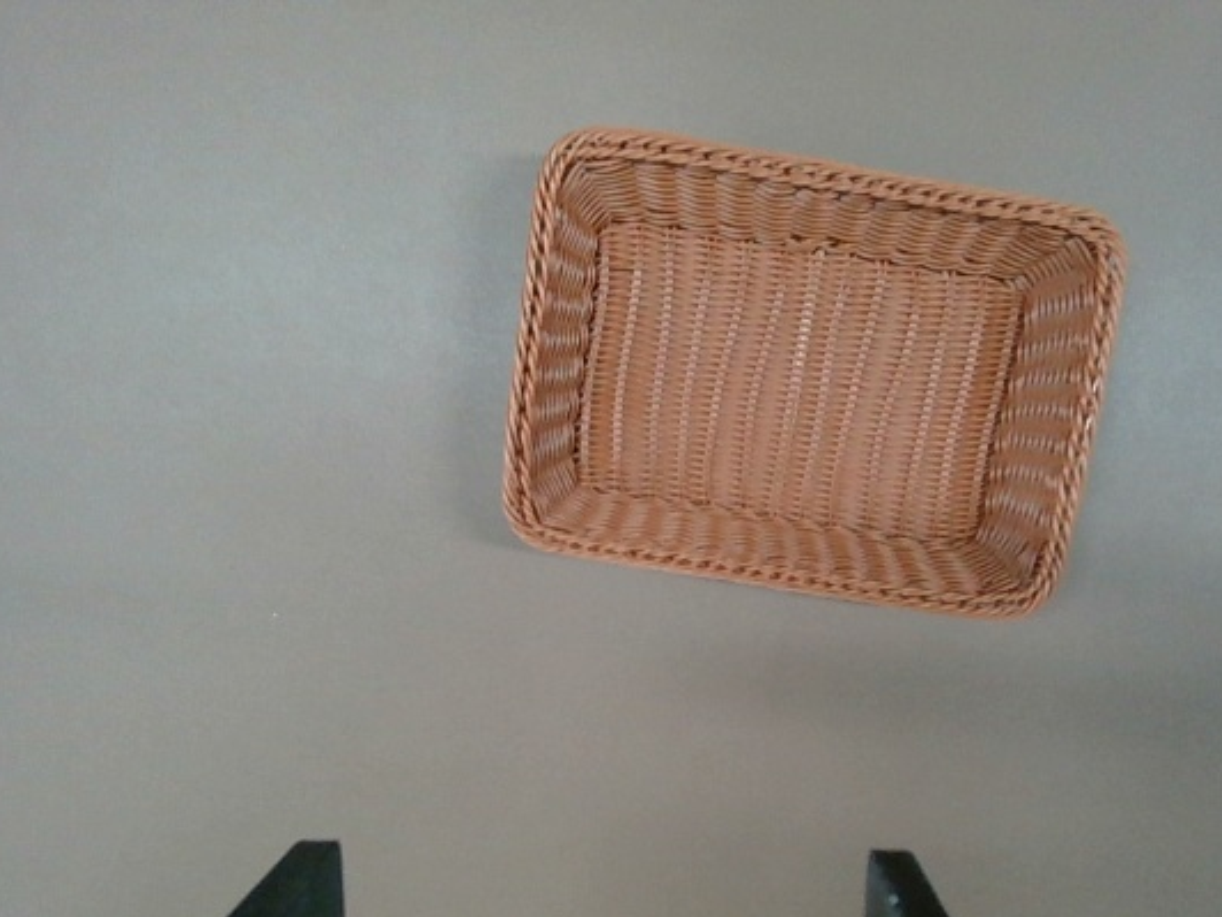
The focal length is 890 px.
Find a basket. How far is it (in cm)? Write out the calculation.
Position in the image: (816, 378)
Edge pixels: (523, 328), (1094, 423)
Size in the image = √((1094 − 523)² + (423 − 328)²) = 579 px
True size ≈ 34.3 cm
Depth = focal length × true size / size in the image = 890 × 34.3 / 579 = 52.7 cm
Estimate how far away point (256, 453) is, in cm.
59.1
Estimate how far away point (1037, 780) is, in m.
0.632
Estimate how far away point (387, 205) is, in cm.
56.4
